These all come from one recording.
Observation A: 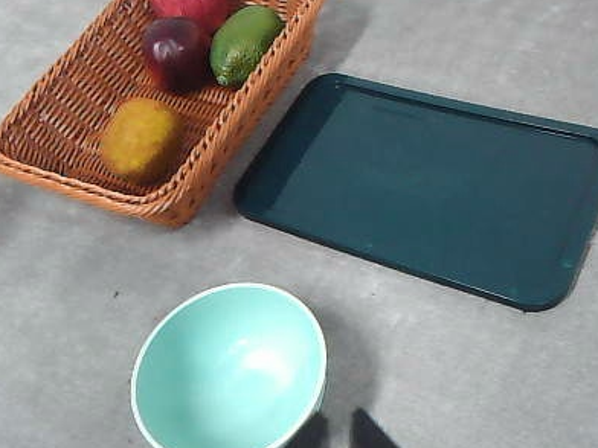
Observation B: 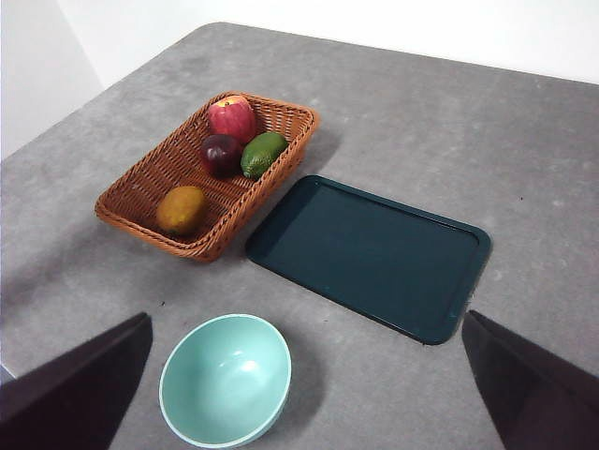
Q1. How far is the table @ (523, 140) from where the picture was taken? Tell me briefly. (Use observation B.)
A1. Looking through the camera, the table @ (523, 140) is about 60.2 cm away.

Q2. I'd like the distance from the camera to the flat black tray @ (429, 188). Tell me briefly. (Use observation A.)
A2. In camera coordinates, the flat black tray @ (429, 188) has a depth of 52.1 cm.

